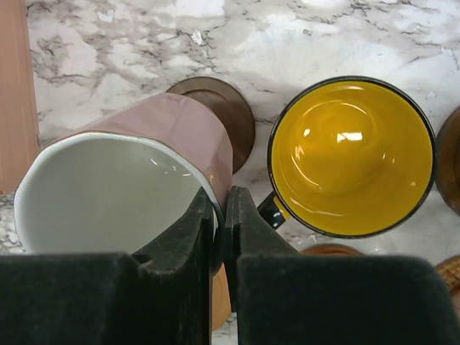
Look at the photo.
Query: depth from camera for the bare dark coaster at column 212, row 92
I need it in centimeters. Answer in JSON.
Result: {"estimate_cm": 27.7}
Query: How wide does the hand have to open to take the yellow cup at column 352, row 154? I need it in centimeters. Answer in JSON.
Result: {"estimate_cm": 8.7}
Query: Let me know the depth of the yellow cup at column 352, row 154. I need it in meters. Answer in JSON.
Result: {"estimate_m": 0.258}
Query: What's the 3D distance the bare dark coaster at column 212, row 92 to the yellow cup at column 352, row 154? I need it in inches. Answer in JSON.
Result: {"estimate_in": 4.8}
